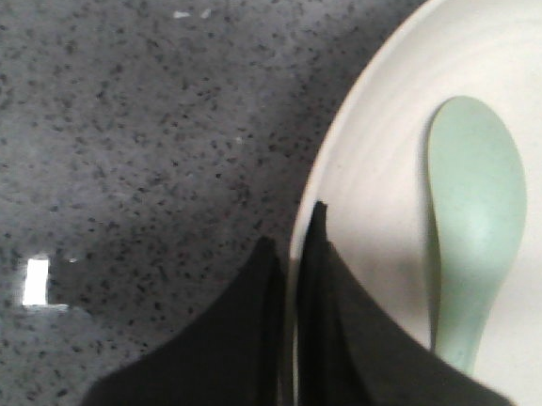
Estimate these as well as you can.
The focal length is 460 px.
real length of the green spoon (m):
0.09
distance camera to the plate (m):
0.17
